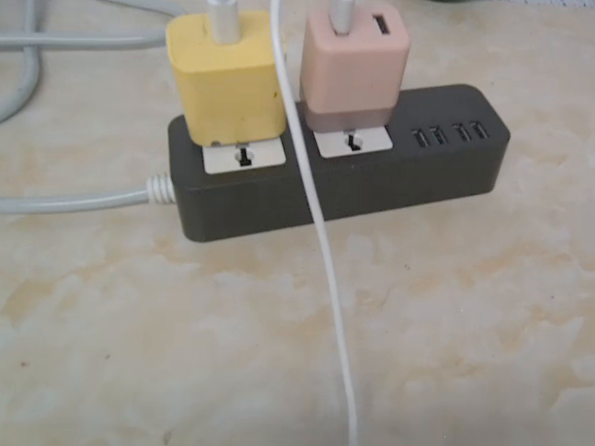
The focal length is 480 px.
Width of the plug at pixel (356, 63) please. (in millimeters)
41 millimeters
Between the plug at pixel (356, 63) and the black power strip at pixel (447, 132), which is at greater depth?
The black power strip
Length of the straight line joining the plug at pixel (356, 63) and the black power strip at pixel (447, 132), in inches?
2.2 inches
